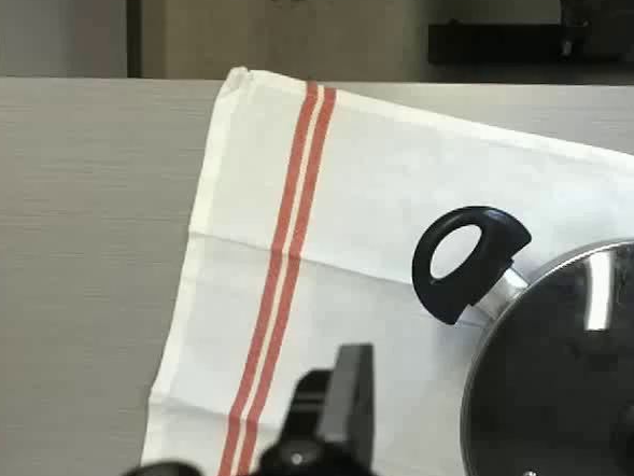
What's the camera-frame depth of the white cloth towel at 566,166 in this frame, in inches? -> 23
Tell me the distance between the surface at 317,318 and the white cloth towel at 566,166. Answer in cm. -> 24
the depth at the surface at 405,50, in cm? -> 159
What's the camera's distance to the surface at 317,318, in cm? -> 66
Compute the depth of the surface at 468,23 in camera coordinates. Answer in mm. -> 1540
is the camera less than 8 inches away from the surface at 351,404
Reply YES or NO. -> YES.
